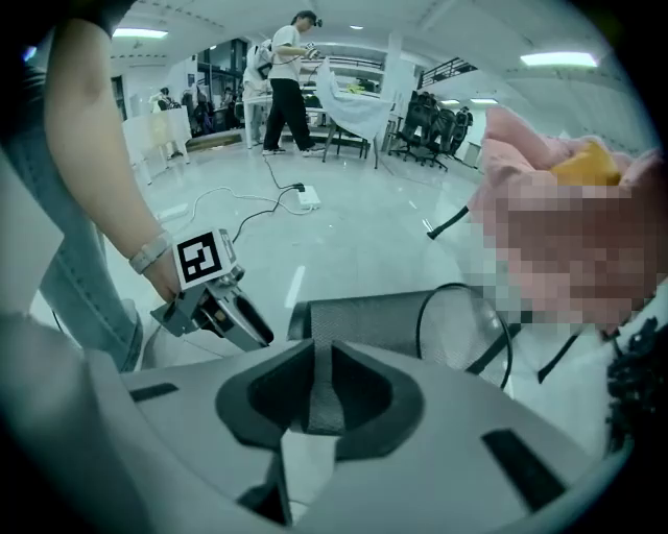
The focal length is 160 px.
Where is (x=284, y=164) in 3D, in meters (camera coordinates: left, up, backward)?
(0.372, 0.908, -1.245)

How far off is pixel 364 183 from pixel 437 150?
8.890 ft

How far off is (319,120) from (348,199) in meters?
3.036

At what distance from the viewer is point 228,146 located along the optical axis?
226.0 centimetres

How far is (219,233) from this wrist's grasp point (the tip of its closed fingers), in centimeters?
16.9

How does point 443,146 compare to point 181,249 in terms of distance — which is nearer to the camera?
point 181,249

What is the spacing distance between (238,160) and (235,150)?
87.1 cm

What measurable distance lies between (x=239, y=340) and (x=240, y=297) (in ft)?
0.235

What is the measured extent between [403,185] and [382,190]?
0.336 metres

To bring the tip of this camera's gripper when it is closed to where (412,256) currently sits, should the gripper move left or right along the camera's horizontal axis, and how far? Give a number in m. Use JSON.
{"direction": "right", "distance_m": 0.330}

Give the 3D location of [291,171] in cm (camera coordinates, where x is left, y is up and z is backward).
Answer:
(26.3, 72.2, -109.0)

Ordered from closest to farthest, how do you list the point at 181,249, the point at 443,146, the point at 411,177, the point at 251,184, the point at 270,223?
the point at 181,249, the point at 270,223, the point at 251,184, the point at 411,177, the point at 443,146

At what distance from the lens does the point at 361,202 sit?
79.1 centimetres

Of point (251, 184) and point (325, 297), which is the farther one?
point (251, 184)

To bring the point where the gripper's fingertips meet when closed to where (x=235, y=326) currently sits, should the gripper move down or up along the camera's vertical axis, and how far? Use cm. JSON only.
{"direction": "down", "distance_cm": 2.4}

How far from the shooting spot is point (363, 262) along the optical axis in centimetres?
49.5

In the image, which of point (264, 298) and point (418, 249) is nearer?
point (264, 298)

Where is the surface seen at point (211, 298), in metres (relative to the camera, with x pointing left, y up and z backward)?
(0.143, -0.042, -0.169)

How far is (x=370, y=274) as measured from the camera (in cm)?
46.3

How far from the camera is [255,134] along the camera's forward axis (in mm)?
2071

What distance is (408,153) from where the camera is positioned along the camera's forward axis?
2298 millimetres

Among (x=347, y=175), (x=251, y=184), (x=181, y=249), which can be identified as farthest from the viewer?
(x=347, y=175)

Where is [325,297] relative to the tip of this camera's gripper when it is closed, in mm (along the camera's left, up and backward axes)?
(-5, -31, -293)

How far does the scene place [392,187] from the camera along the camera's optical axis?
1.053 m

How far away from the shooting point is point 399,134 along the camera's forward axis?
204.8 cm

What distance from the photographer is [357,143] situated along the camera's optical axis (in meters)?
2.355

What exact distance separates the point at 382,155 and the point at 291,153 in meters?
1.478
